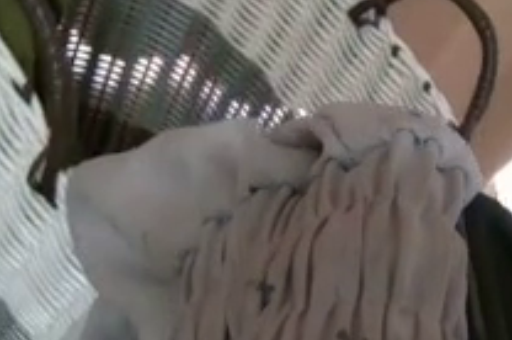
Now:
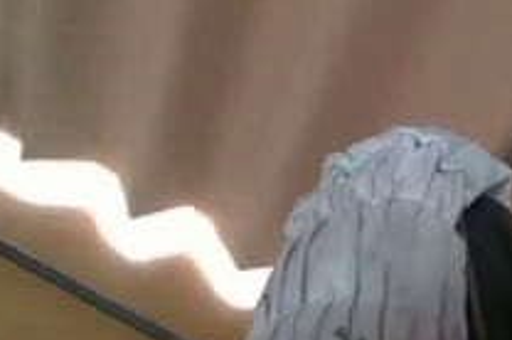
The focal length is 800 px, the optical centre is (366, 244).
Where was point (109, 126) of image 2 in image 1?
out of view
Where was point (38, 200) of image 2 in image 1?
out of view
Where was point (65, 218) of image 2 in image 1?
out of view
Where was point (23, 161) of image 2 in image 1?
out of view
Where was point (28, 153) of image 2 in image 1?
out of view
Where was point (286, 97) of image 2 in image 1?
out of view
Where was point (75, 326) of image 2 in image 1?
out of view
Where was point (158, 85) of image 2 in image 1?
out of view
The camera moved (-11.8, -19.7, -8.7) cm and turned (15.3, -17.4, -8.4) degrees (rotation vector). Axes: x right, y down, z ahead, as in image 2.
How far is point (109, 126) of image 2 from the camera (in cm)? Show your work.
In image 1: out of view, so can't triangulate
Depth by eye ≈ 104.4 cm
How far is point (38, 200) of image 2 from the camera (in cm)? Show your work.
In image 1: out of view, so can't triangulate
Depth by eye ≈ 107.3 cm
